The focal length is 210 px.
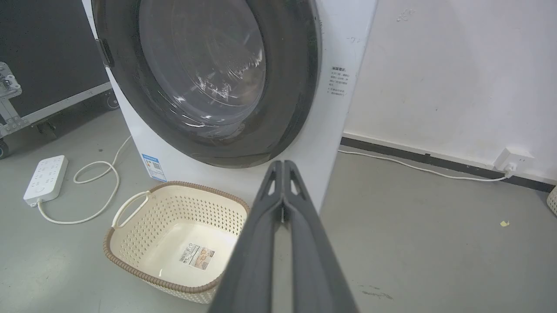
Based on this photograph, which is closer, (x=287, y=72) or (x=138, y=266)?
(x=287, y=72)

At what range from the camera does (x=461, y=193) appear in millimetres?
805

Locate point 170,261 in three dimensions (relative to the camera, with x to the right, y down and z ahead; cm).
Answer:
(-28.7, 28.6, 56.1)

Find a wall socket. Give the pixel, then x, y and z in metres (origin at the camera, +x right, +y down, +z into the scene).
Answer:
(515,159), at (0.918, 0.015, 0.771)

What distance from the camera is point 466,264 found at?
587mm

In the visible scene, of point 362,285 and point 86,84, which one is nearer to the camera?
point 362,285

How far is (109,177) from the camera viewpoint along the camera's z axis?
80.0cm

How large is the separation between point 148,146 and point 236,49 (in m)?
0.44

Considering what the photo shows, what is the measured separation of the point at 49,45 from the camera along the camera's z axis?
83.5 centimetres

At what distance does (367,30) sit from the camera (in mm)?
301

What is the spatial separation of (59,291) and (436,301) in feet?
3.08

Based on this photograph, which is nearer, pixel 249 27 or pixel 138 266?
pixel 249 27

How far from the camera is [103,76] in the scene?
108.7 centimetres

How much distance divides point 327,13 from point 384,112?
0.68 metres

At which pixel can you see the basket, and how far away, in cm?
[196,186], 58.1 cm

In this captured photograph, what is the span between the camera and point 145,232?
565 millimetres

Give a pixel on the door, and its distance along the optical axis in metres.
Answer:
[205,78], 0.494 metres

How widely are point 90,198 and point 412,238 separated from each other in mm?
1078

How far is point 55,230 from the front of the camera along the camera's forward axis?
0.62 m

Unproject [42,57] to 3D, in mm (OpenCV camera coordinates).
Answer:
(-978, -407, 822)
